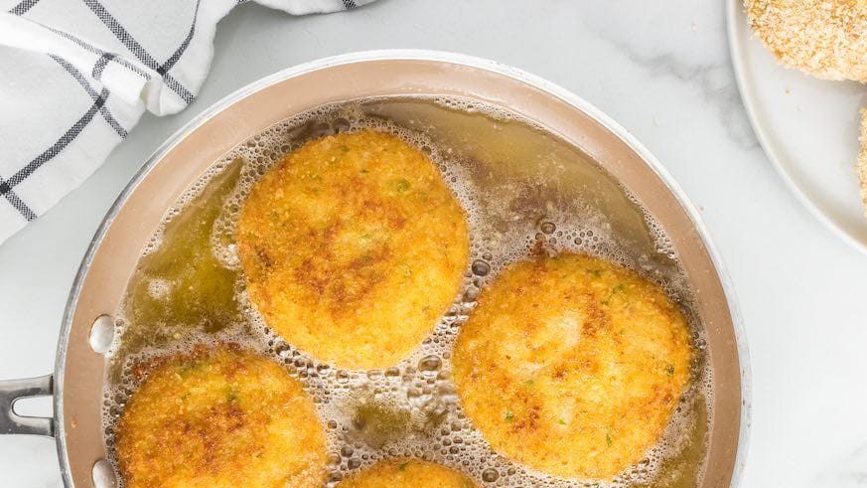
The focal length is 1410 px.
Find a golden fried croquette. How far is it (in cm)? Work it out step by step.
Position in the image: (353, 246)
Edges: (351, 366), (356, 132)
Size in the image = √((356 - 351)² + (366 - 132)²) = 234 px
Physical size ≈ 9.0 cm
Depth = focal length × physical size / size in the image = 1410 × 9.0 / 234 = 54.2 cm
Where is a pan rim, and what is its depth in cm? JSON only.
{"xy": [711, 258], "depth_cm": 54.3}
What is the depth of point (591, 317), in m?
0.548
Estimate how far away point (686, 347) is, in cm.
56.1
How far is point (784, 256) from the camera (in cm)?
59.4
